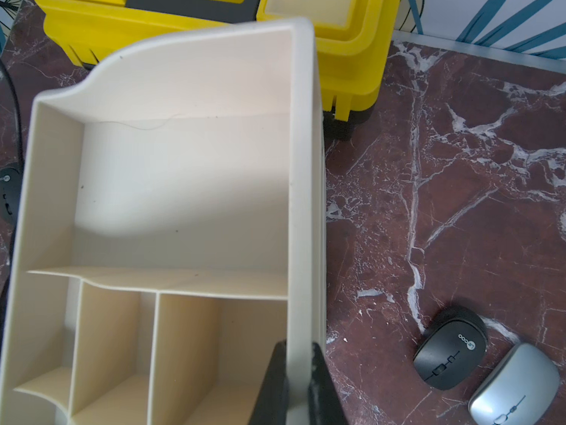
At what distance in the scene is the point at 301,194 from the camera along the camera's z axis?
0.279ft

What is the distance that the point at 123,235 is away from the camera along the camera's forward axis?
0.540ft

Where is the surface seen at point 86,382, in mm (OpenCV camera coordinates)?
(-103, 83, 140)

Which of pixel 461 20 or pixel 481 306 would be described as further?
pixel 461 20

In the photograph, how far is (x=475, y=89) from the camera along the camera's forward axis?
0.345 meters

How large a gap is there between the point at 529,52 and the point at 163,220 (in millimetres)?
522

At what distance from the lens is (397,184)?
1.156 feet

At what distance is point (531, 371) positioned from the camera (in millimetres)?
288

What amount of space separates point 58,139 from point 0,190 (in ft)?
1.404

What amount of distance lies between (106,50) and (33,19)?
416 millimetres

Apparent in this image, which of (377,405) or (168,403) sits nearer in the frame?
(168,403)

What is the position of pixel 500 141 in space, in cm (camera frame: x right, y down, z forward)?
(29.7, -9.1, 33.3)

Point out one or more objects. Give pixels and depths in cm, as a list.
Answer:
- silver-grey mouse [513,390]: 28.7 cm
- marble tabletop [508,183]: 32.7 cm

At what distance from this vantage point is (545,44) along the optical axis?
33.4 cm

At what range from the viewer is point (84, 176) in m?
0.171

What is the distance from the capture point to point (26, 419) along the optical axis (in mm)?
153

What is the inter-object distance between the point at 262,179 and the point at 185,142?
0.054m

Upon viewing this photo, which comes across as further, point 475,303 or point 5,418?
point 475,303
